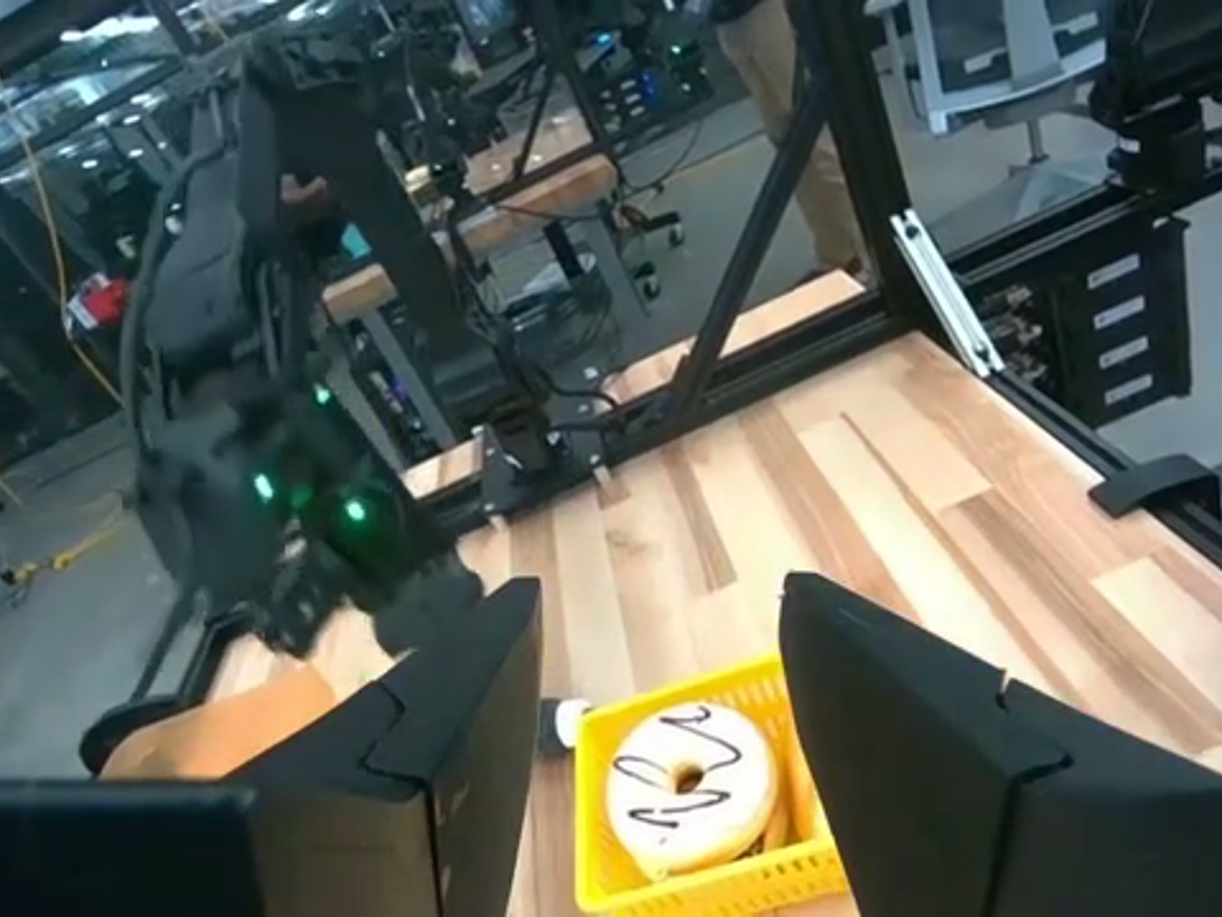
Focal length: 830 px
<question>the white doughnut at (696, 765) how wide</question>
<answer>8.1 cm.</answer>
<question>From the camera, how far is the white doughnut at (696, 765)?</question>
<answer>39.5 cm.</answer>
